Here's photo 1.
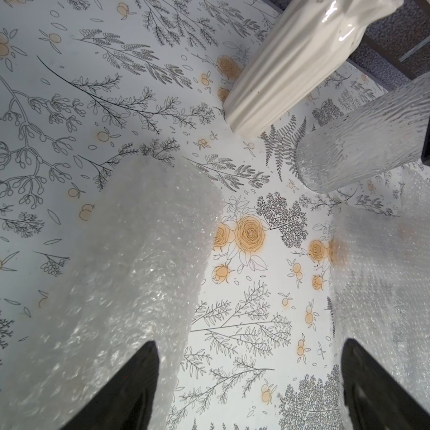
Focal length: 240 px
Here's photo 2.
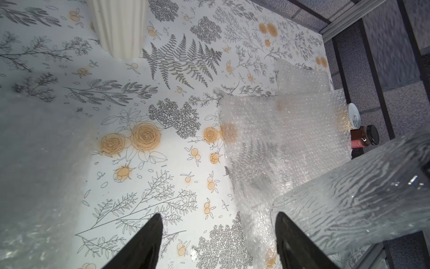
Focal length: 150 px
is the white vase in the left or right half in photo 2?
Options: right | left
left
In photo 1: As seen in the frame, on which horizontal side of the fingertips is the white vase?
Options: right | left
right
